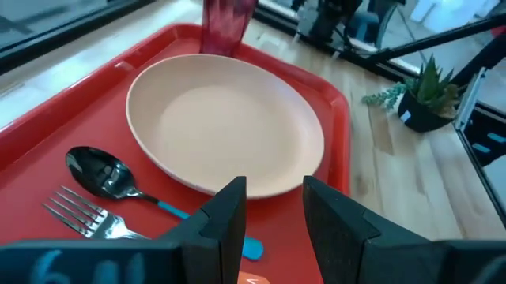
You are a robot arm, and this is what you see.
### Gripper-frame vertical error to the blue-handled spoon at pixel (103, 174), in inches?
Go 2.0 in down.

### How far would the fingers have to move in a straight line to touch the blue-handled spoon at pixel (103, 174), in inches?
I estimate 7.7 in.

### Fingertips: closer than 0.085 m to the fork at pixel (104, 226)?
Nope

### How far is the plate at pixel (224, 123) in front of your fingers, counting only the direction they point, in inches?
Roughly 9.5 in ahead of the tips.

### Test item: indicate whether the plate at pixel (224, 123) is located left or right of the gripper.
Pretty sure it's left.

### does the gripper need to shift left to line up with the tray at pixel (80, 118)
Yep

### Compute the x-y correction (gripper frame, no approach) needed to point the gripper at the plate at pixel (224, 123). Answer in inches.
It's 2.1 in left and 1.5 in down.

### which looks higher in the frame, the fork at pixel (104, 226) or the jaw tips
The jaw tips are higher in the frame.

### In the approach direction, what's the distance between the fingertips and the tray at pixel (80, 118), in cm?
Around 18.4 cm to go.

